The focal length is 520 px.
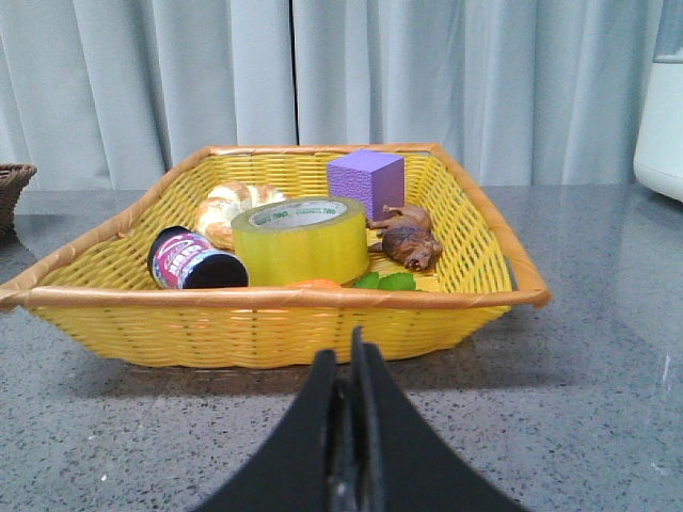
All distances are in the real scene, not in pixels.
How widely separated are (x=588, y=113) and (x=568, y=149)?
2.07 inches

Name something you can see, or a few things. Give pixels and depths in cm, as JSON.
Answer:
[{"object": "tape", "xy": [300, 240], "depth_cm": 38.2}, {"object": "yellow basket", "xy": [267, 321], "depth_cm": 27.6}, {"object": "pink label", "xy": [192, 260], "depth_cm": 34.9}, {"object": "white appliance", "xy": [661, 107], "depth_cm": 60.6}, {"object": "purple cube", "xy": [366, 181], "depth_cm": 52.1}]

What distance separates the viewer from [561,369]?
31.0cm

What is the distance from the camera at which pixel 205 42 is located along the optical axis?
0.73 m

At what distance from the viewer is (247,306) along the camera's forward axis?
0.867 feet

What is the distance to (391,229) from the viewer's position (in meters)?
0.46

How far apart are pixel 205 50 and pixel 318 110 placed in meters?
0.17

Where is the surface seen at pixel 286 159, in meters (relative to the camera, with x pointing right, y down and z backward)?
(-0.060, -0.099, -0.615)

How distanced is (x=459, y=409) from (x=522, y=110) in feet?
1.78

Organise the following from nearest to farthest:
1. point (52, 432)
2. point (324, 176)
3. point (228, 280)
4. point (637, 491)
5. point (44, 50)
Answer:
point (637, 491), point (52, 432), point (228, 280), point (324, 176), point (44, 50)

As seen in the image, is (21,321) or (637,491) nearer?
(637,491)

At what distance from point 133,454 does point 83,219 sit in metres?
0.47

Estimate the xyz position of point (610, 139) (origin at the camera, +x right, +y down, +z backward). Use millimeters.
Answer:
(372, -142, -722)

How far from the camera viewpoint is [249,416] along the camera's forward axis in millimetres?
277

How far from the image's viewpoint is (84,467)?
0.25 m

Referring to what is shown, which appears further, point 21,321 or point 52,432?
point 21,321

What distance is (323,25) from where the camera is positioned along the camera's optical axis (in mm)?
695

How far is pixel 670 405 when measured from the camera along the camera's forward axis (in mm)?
275
